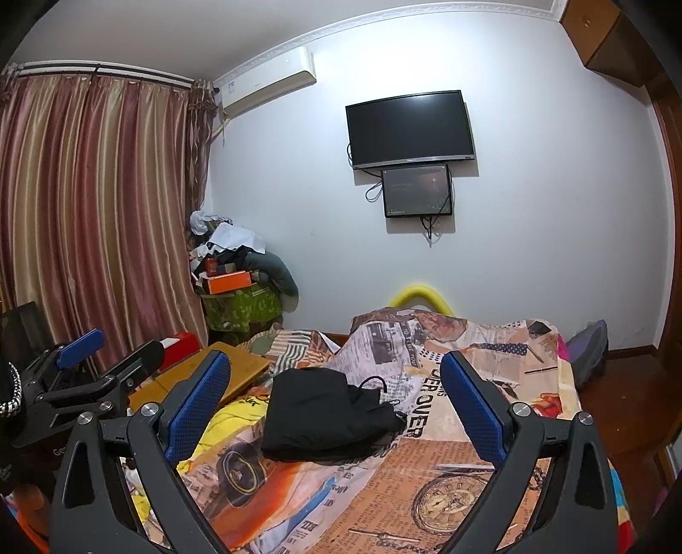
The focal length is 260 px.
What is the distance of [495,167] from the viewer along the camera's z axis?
1.17 meters

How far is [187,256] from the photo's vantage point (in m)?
1.73

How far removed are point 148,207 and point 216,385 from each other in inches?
74.53

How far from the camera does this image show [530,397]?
51.3cm

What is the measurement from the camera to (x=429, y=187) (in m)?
1.31

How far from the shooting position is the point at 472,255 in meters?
1.36

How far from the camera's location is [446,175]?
1251mm

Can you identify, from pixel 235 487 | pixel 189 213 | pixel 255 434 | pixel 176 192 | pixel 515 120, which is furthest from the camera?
pixel 189 213

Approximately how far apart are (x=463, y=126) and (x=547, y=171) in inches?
22.22

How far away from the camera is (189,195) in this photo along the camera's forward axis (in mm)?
1802

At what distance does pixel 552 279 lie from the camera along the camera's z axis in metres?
1.16

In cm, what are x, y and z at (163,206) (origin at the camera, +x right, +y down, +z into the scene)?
(-120.9, -53.7, 154.4)

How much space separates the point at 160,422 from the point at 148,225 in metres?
1.87

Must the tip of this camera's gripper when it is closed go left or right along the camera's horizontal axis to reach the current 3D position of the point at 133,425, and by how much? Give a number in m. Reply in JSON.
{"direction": "left", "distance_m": 0.068}

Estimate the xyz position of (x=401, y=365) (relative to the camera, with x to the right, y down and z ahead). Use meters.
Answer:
(0.191, 0.233, 0.691)

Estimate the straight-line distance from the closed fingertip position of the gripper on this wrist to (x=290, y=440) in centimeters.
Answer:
44.8

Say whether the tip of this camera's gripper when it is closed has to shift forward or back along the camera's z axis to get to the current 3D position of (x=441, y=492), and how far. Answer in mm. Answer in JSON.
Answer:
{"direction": "forward", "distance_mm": 160}

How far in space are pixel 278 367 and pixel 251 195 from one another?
1.37m

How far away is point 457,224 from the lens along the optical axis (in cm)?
135.6

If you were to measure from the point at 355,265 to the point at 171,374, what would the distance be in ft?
4.05

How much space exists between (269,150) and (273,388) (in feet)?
5.55

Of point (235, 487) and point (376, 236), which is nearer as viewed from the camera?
point (235, 487)

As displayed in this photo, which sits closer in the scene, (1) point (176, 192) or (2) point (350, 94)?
(2) point (350, 94)

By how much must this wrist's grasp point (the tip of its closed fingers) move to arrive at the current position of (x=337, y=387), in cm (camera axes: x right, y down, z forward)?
(1.0, 22.7, 49.4)

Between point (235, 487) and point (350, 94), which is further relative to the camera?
point (350, 94)

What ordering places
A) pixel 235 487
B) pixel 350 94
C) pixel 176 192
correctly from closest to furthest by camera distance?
pixel 235 487 → pixel 350 94 → pixel 176 192

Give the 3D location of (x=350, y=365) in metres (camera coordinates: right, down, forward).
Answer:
(0.051, 0.242, 0.732)
